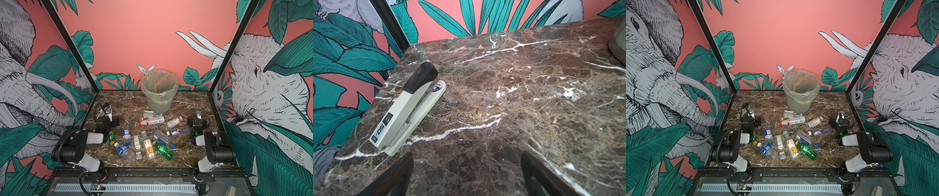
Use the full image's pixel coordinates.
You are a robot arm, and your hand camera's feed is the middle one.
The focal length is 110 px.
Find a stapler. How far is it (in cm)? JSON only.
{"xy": [407, 108], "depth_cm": 17.5}
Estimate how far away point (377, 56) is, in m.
0.332
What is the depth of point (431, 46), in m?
0.365
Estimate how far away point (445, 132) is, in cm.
17.9
